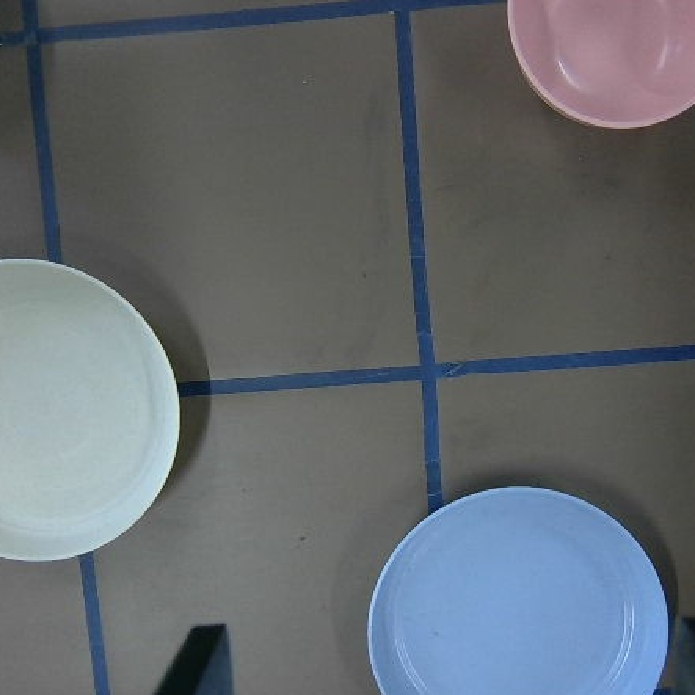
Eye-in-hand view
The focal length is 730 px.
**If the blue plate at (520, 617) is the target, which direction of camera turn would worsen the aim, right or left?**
left

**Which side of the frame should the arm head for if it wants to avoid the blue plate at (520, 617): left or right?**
left

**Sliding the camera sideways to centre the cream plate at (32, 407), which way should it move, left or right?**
left

